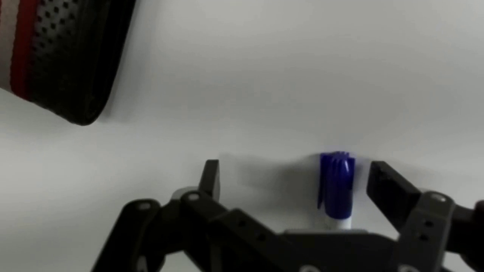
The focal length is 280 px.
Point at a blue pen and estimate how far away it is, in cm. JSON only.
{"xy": [338, 188], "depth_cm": 16.6}
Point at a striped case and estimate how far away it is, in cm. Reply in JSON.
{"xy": [72, 60], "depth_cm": 14.1}
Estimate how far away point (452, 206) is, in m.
0.11
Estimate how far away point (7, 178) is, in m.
0.20
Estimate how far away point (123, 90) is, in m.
0.17
